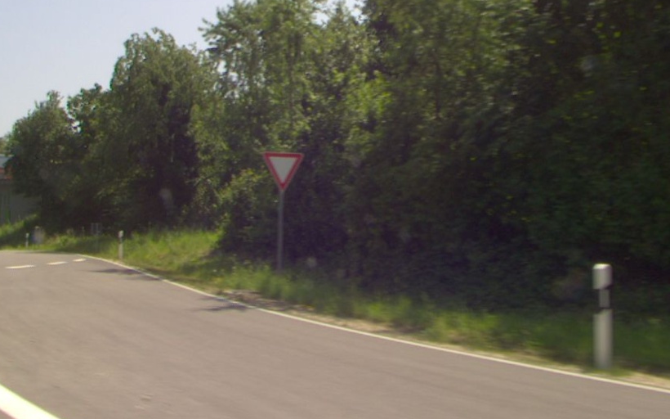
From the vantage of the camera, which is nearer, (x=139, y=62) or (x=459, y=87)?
(x=459, y=87)

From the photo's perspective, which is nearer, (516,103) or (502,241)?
(516,103)

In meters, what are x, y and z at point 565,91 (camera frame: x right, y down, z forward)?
(4.09, -2.03, 14.53)

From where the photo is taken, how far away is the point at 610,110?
13830 mm

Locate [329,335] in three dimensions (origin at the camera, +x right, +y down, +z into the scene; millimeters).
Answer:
(-75, 1523, 10146)

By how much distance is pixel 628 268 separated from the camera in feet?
46.6

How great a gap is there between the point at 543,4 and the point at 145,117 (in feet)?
100

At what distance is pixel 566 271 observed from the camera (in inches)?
570

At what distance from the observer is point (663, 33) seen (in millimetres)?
12813

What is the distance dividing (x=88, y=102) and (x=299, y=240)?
166 ft

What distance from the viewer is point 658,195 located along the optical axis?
12886mm

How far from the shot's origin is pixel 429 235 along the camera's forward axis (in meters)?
17.2

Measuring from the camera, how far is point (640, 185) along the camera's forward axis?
12.9 metres

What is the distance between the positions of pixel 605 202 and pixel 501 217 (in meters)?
2.92

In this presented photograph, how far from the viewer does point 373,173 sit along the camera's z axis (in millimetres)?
18720

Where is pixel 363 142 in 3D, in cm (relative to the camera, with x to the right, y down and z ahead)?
(66, -154, 1922)

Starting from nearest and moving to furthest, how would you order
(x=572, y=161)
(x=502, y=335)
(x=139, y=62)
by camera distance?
(x=502, y=335) < (x=572, y=161) < (x=139, y=62)

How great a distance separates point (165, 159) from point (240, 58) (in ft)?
65.4

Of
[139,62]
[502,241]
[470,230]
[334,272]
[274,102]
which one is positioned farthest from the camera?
[139,62]

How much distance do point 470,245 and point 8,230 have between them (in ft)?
197

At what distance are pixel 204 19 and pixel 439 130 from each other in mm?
10532

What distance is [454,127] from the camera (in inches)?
644
